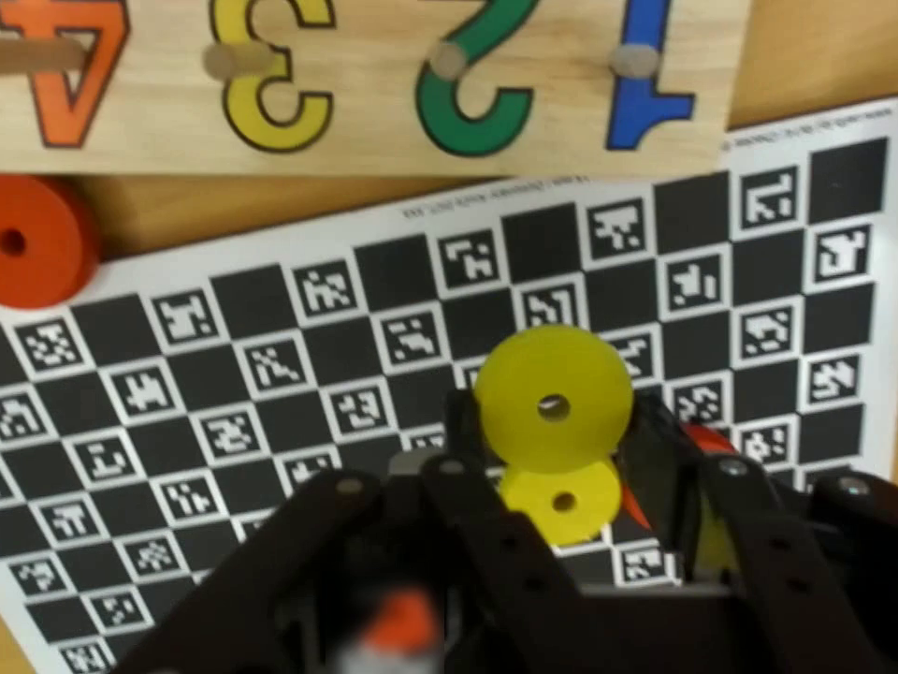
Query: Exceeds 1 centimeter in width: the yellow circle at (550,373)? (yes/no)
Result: Yes
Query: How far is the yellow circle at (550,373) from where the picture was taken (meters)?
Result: About 0.154 meters
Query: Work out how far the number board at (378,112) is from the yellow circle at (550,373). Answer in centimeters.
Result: About 7.1 centimeters
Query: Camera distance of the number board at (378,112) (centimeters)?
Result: About 15.7 centimeters
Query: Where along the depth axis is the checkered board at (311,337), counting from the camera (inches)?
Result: About 7.6 inches
